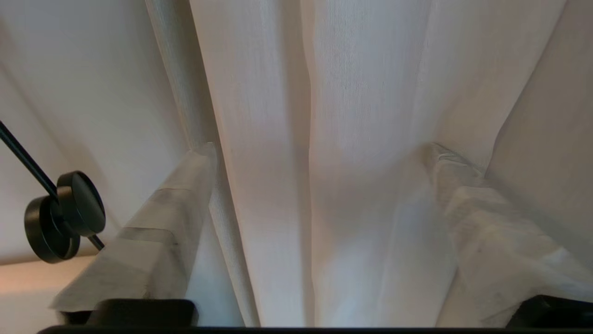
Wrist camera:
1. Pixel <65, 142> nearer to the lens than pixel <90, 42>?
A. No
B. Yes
A.
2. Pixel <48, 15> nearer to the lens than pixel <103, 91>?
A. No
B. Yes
B.
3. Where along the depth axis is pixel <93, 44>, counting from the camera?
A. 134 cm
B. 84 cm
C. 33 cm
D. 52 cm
D.
